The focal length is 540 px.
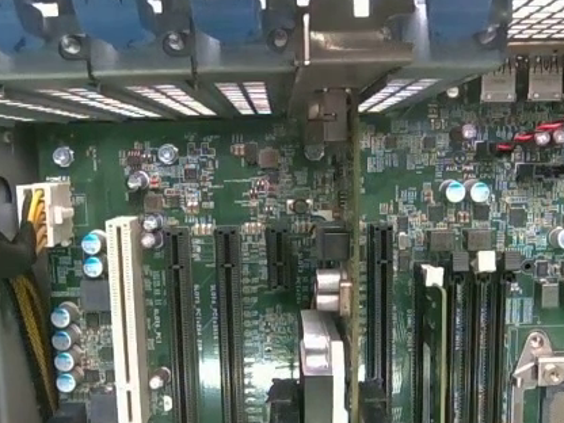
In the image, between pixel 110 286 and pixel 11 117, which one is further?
pixel 110 286

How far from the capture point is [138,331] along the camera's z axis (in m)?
0.215

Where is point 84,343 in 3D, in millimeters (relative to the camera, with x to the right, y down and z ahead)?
(-82, 55, 223)

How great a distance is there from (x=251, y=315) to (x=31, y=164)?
11.0 centimetres

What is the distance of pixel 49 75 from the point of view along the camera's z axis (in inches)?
4.27

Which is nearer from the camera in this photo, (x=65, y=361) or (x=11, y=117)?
(x=11, y=117)

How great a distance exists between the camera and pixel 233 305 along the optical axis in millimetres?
221

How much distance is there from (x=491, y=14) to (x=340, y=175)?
4.71 inches

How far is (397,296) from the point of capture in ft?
0.726

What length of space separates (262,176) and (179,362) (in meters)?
0.085

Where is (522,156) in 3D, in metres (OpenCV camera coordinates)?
(0.098, -0.022, 0.214)

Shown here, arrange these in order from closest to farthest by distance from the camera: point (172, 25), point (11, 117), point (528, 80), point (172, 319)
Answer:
point (172, 25)
point (11, 117)
point (528, 80)
point (172, 319)

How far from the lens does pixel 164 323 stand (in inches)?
8.74

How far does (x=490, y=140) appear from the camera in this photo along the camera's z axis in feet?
0.702

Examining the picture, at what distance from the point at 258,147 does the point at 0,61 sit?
11.9 cm

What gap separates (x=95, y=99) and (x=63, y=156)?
0.082 metres

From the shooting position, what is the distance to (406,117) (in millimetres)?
215

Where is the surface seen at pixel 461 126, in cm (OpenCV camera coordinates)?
(7.3, -3.4, 21.4)

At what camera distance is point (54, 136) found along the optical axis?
21.6 cm

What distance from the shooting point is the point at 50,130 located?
0.708 ft

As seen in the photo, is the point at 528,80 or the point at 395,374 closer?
the point at 528,80

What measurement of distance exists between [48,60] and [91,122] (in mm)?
112

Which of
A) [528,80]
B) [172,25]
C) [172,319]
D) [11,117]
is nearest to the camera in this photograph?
[172,25]
